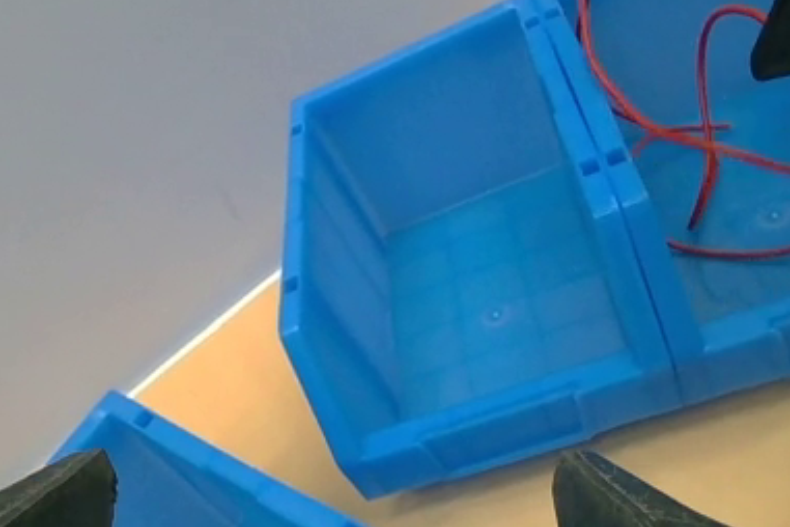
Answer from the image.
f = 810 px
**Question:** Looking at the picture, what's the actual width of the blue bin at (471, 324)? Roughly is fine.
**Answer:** Something like 15cm.

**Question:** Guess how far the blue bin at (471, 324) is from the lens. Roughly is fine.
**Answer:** Its depth is about 46cm.

